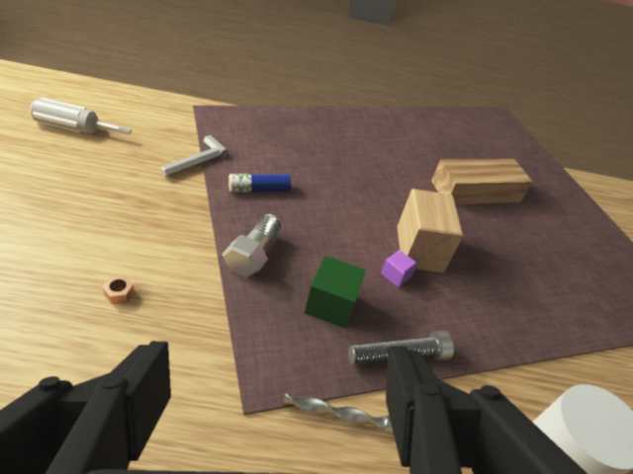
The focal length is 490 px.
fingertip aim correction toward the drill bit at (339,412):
2.4 cm right; 8.5 cm down.
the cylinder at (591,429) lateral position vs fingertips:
15.4 cm right.
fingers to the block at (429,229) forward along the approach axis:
20.0 cm.
